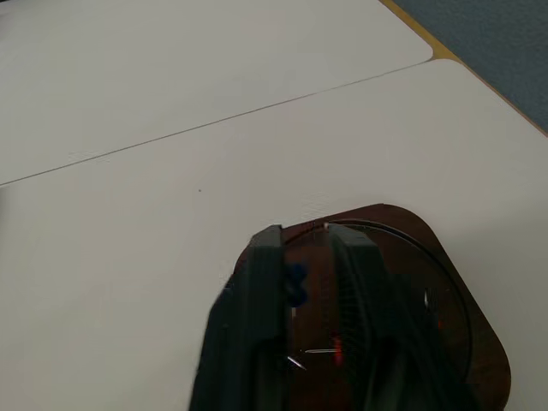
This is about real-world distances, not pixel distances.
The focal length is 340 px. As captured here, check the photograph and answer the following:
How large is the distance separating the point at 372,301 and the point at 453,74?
247 mm

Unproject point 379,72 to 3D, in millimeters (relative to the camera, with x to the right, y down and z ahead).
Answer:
(83, -101, 254)

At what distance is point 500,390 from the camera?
12.5 centimetres

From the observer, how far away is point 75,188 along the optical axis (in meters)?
0.217

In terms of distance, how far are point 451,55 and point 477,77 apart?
3.4 cm

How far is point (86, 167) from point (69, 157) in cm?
2.1

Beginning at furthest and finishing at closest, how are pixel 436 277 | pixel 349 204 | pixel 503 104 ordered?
pixel 503 104, pixel 349 204, pixel 436 277

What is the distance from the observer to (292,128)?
0.227 m

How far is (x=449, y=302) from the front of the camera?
14.5 cm

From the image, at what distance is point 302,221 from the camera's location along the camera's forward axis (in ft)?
0.588

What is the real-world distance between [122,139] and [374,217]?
181 millimetres

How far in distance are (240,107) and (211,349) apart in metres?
0.211

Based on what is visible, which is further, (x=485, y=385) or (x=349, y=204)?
(x=349, y=204)

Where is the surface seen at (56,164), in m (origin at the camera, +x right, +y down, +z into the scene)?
(-0.149, -0.029, 0.233)

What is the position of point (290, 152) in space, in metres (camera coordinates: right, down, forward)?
(0.013, -0.033, 0.213)

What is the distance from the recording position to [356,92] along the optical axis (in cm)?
24.3

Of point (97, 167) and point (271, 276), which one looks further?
point (97, 167)

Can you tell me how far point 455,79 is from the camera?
0.242 metres

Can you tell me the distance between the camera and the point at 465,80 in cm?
24.2

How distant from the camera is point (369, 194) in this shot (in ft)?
0.600

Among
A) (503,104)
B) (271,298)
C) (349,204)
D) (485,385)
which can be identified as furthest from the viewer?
(503,104)

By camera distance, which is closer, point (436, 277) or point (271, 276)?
point (271, 276)

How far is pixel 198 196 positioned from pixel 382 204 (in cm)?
10.5
